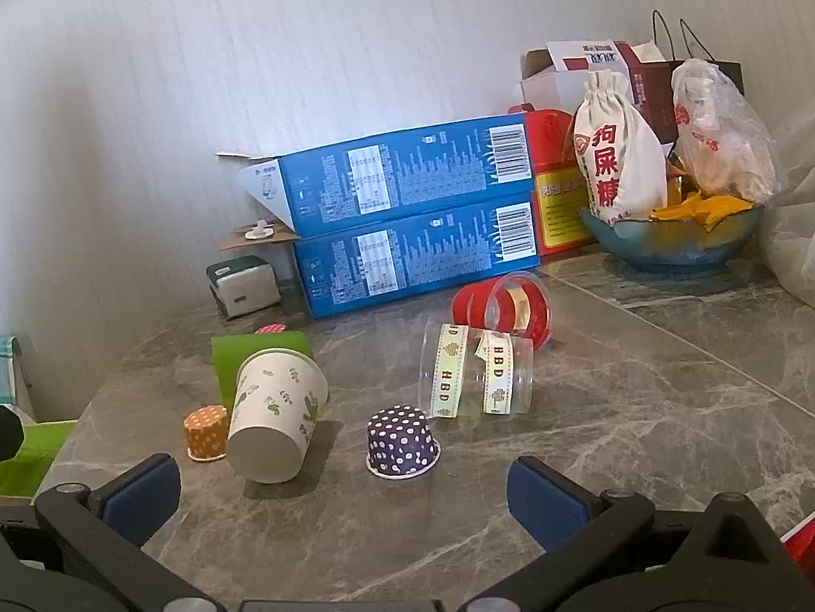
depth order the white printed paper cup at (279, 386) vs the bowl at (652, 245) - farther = bowl
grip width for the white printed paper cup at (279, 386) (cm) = 5.8
